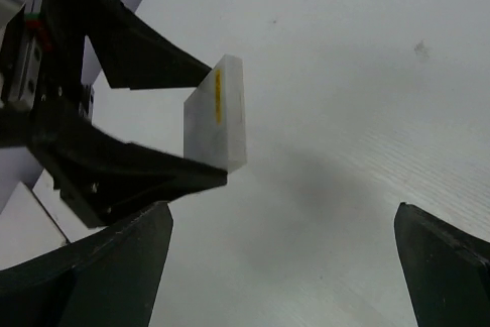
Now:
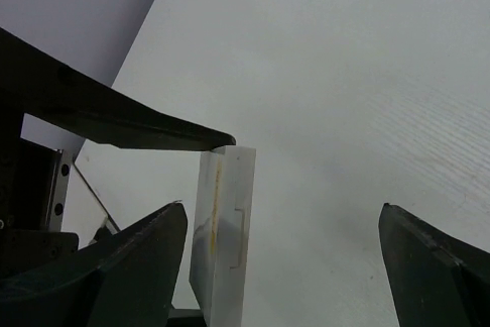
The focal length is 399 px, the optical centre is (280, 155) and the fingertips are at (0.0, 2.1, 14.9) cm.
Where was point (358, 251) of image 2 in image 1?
[309, 254]
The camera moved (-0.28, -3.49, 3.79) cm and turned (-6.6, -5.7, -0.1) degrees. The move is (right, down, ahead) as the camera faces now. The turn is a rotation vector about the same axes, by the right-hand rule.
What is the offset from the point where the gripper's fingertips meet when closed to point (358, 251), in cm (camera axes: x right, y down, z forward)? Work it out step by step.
In image 1: (309, 254)
Lens distortion: small
Without the rotation = (309, 254) rotated by (6.6, 5.7, 0.1) degrees = (348, 207)
Disparity in y = 207 − 251 = -44 px
Pixels from centre = 207 − 155 = 52 px
Depth = (focal length × move down − pixels from centre × move ahead) / disparity = (399 × (-3.49) − 52 × 3.79) / (-44) = (-1392.51 − 197.08) / (-44) = -1589.59 / (-44) = 36.1 cm
Right of the camera = (x − centre x) × depth / focal length = (358 − 280) × 36.1 / 399 = 7.1 cm
Down from the camera = (y − centre y) × depth / focal length = (251 − 155) × 36.1 / 399 = 8.7 cm
From the fingertips = (right, down, depth) − fingertips = (7.1, 8.7, 36.1) − (0.0, 2.1, 14.9) = (7.1, 6.6, 21.2) cm
Would the fingertips close on that exact spot? no
